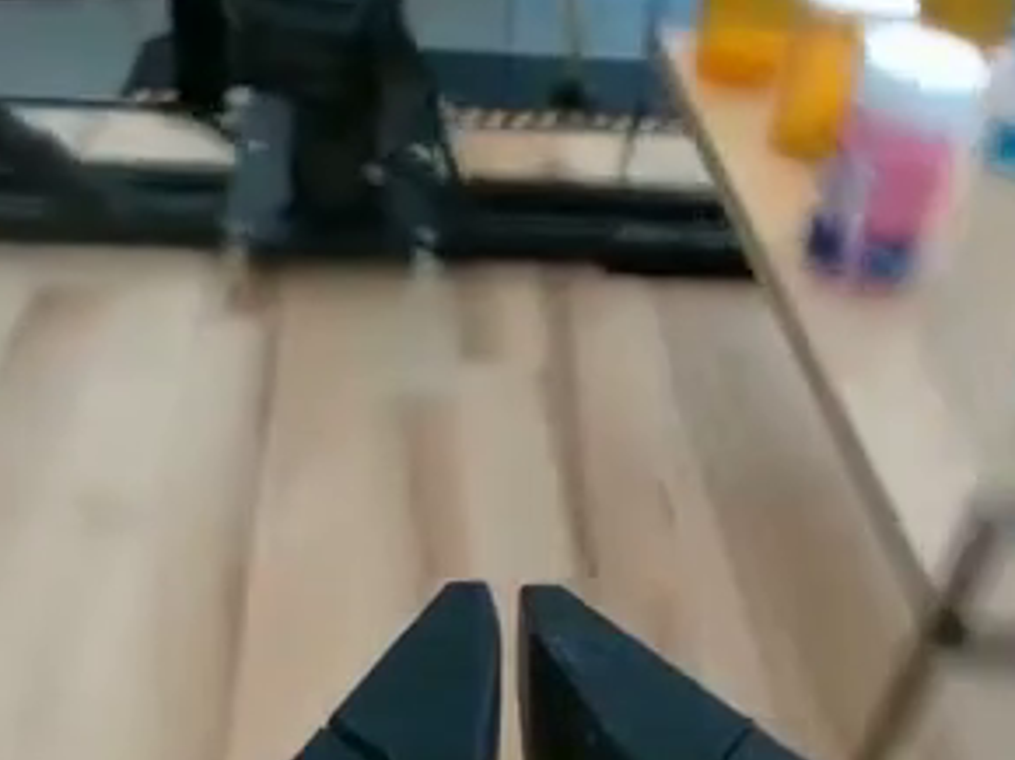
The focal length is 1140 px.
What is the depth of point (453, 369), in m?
0.587
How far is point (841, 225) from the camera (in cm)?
38.0
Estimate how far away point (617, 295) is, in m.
0.648
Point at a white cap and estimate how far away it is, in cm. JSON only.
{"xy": [925, 71], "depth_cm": 35.4}
